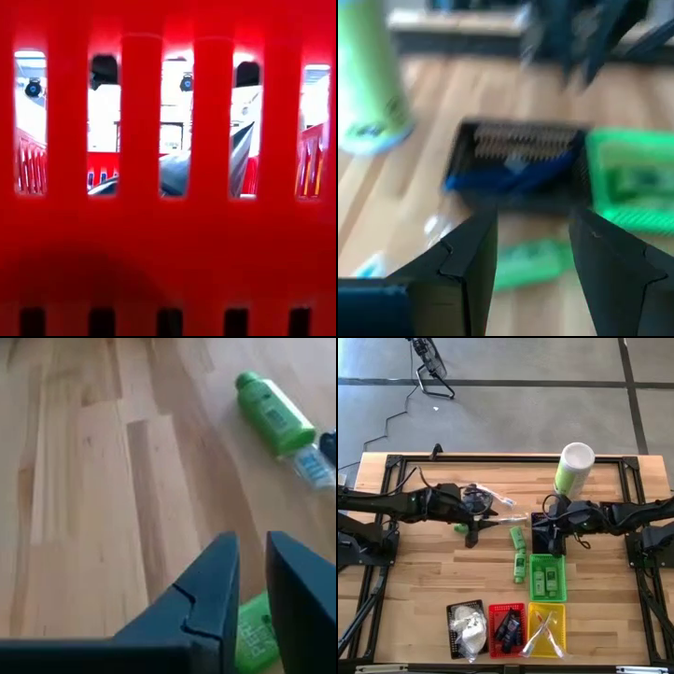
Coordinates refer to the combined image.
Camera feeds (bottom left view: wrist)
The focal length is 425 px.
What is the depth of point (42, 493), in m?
0.363
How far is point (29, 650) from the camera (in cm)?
3.4
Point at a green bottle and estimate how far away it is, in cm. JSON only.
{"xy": [275, 414], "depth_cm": 35.9}
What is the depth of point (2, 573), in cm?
31.8
